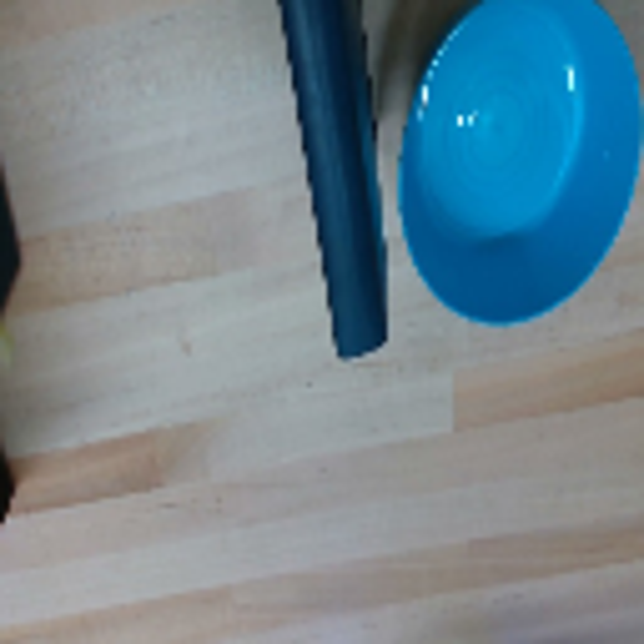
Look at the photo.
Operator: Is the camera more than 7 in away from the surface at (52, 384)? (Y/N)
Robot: Y.
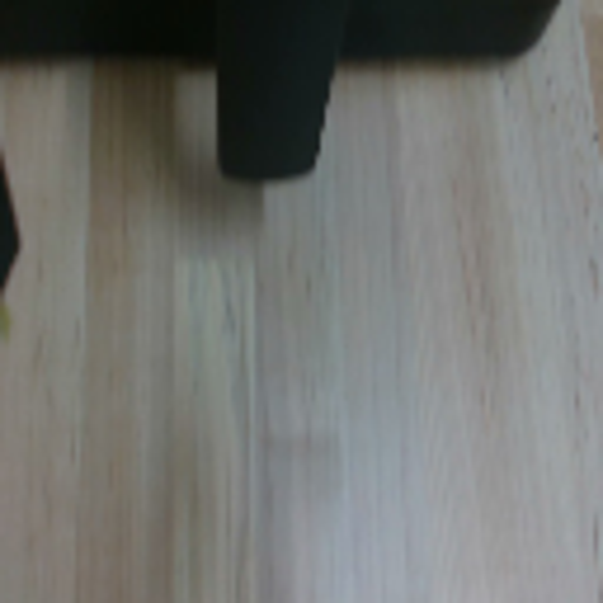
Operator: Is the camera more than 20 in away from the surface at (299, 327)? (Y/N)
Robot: N.
